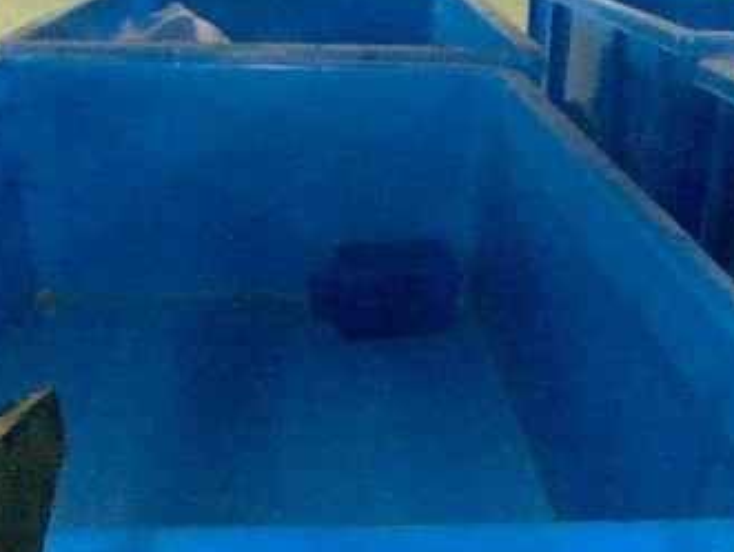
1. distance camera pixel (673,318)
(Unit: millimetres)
273 millimetres
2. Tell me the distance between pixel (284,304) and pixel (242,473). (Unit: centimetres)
15.5 centimetres
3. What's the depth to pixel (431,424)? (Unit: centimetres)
46.3 centimetres
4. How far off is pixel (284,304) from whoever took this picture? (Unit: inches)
22.3 inches
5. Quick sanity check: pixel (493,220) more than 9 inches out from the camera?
yes
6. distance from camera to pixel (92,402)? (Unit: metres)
0.475 metres
